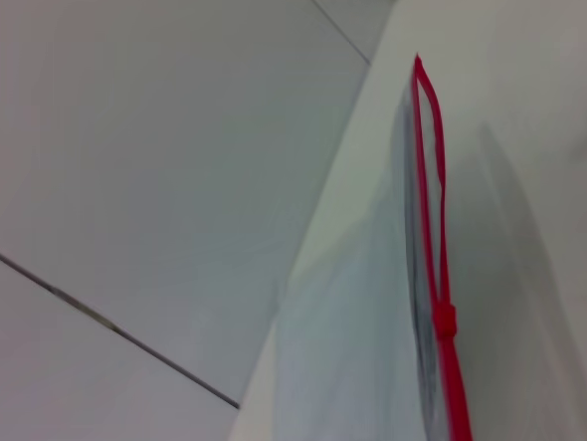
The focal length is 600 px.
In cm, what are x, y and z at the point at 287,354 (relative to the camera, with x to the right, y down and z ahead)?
(-0.5, 11.1, 50.2)

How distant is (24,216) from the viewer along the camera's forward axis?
1.326 feet

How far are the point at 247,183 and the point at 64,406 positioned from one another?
0.237 metres

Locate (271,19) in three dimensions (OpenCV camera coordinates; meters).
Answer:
(-0.022, -0.193, 0.584)

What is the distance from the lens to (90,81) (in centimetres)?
44.8

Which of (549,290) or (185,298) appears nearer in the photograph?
(549,290)

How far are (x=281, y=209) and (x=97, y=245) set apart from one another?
18.8cm

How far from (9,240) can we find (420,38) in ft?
1.451

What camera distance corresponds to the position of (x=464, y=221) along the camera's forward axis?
1.395 feet

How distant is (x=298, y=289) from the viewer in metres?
0.545

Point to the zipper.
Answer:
(441, 267)

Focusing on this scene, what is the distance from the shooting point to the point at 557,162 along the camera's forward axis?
0.389 meters

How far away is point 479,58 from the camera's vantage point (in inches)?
20.73

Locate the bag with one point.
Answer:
[356, 365]

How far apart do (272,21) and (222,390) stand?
0.344m

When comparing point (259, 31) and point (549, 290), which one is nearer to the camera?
point (549, 290)

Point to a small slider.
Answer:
(445, 323)

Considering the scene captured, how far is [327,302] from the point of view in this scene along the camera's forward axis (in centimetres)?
49.9

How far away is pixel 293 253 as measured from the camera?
57.4cm
